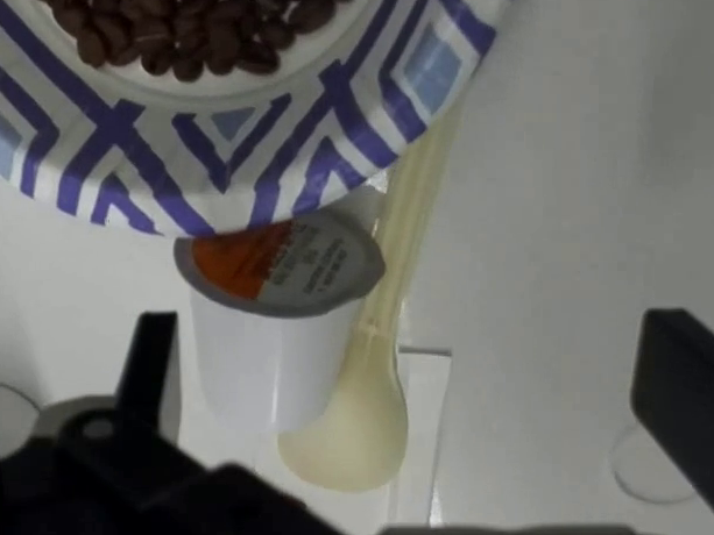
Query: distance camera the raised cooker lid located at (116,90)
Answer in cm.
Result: Not in frame
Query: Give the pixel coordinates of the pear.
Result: Not found
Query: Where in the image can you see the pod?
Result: (273,340)
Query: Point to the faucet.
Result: No faucet visible
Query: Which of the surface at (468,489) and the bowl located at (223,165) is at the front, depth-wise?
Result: The bowl located at (223,165)
